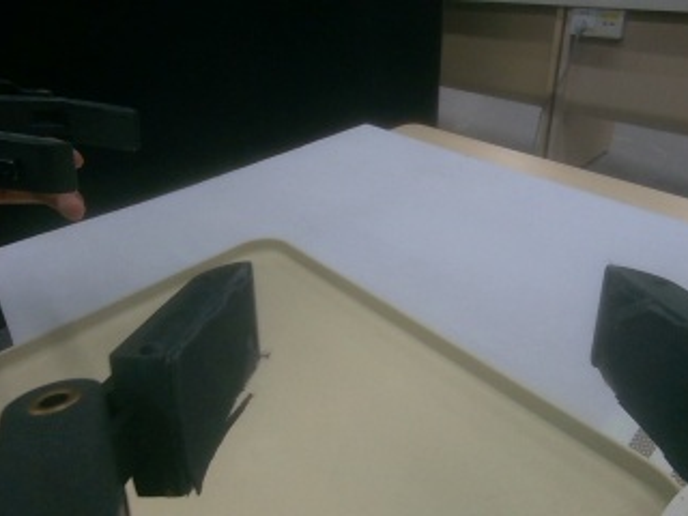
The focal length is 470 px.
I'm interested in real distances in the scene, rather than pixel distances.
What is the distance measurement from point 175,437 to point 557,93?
1896 mm

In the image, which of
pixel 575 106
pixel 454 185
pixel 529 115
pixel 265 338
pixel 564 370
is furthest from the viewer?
pixel 529 115

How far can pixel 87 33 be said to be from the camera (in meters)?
0.789

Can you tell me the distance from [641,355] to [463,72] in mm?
2037

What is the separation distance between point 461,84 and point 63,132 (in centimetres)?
188.1

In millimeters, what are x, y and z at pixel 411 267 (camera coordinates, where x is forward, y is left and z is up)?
(400, -59, -8)

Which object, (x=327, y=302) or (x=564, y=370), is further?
(x=327, y=302)

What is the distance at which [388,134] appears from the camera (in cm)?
67.1

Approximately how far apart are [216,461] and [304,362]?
81mm

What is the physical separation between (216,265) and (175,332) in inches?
14.25

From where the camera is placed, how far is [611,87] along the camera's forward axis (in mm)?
1524

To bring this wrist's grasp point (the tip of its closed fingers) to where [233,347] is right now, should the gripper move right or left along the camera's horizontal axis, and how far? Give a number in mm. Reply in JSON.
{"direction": "left", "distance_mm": 37}

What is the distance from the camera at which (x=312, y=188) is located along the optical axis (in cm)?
54.8

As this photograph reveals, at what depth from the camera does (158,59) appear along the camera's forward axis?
2.863 feet

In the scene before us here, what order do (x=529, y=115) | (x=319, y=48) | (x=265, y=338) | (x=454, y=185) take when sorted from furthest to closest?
1. (x=529, y=115)
2. (x=319, y=48)
3. (x=454, y=185)
4. (x=265, y=338)

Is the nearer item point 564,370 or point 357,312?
point 564,370

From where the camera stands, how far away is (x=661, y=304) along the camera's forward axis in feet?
0.212

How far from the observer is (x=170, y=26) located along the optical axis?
0.868 m

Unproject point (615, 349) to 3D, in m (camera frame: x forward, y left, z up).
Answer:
(0.075, -0.046, -0.015)

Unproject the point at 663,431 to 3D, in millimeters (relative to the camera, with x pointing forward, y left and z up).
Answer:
(66, -48, -26)

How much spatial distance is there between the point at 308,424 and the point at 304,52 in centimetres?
97.5

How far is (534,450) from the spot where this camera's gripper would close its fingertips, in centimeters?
18.5

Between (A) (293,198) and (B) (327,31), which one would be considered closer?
(A) (293,198)

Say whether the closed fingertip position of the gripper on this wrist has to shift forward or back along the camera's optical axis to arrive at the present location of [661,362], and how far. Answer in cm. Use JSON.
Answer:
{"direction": "back", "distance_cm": 4.7}

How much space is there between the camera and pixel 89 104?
292 mm

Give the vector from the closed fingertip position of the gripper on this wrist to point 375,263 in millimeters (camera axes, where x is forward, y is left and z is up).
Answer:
(301, -10, 2)

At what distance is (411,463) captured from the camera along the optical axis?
24.8cm
